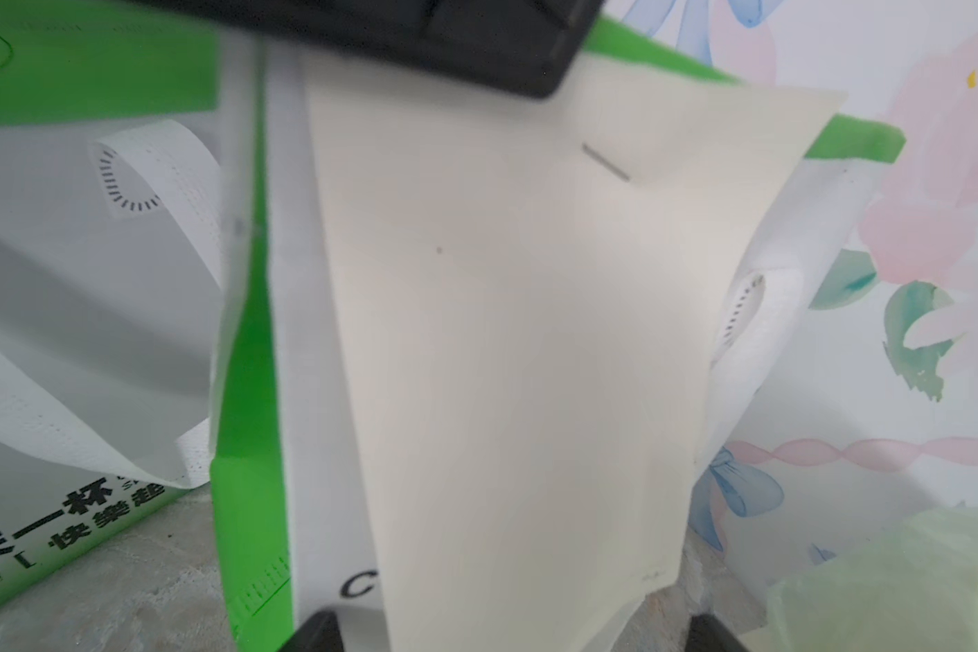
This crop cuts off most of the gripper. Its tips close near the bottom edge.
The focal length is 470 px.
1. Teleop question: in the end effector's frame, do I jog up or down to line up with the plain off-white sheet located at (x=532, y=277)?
up
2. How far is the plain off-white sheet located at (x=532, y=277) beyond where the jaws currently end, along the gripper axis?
1.4 cm
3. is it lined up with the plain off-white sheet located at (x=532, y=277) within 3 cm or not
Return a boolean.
false
